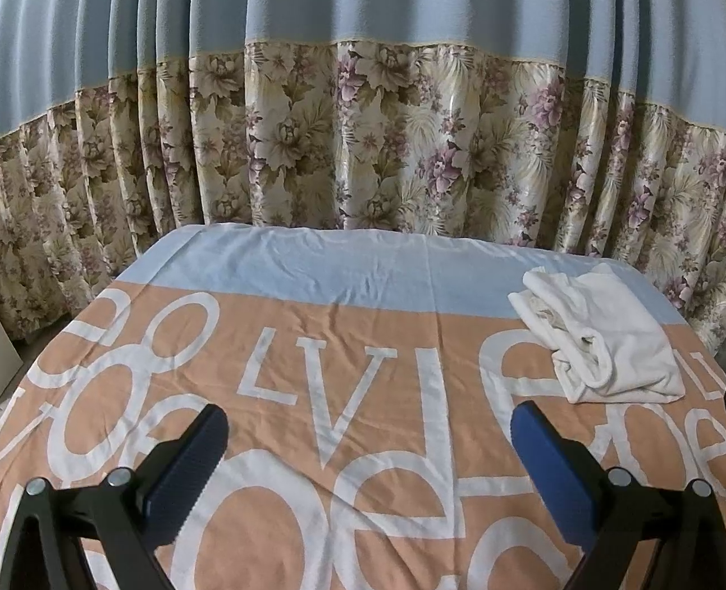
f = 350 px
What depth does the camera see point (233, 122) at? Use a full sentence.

From where the picture was taken, point (233, 122) is about 30.1 inches away.

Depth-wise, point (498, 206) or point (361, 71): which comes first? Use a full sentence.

Comparing point (498, 206) with point (361, 71), the nearer to the camera is point (361, 71).

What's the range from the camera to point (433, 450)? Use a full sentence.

Relative to the camera, point (433, 450) sits at a depth of 10.6 inches.

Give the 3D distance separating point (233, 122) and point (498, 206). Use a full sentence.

The direct distance between point (233, 122) and point (498, 206) works out to 27.7 inches.

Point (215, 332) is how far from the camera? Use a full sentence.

The distance between the lens and point (215, 332) is 15.5 inches.

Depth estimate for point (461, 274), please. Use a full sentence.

The camera's distance to point (461, 274) comes out to 20.4 inches.

